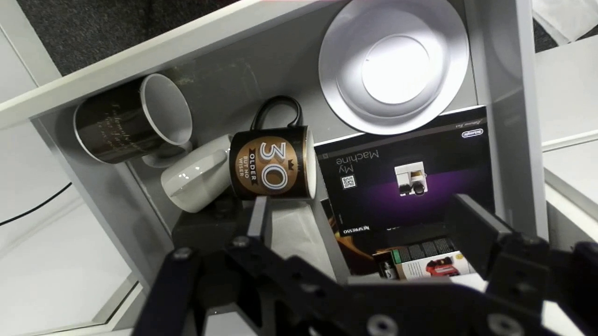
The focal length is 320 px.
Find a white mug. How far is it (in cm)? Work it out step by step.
Location: (196, 178)
Endpoints: (190, 153), (219, 194)
Size in the image = sqrt((219 - 190)^2 + (194 - 153)^2) = 50 px
Real size ≈ 6.7 cm
Depth = focal length * real size / size in the image = 320 * 6.7 / 50 = 42.9 cm
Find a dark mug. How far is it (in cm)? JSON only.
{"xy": [273, 153], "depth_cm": 35.3}
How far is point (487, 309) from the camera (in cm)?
7.4
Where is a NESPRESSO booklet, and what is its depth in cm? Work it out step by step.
Location: (395, 175)
Endpoints: (328, 193), (490, 158)
Size in the image = sqrt((490 - 328)^2 + (193 - 158)^2) = 166 px
Real size ≈ 20.7 cm
Depth = focal length * real size / size in the image = 320 * 20.7 / 166 = 39.9 cm
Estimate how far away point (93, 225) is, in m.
0.80
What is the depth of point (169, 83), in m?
0.40
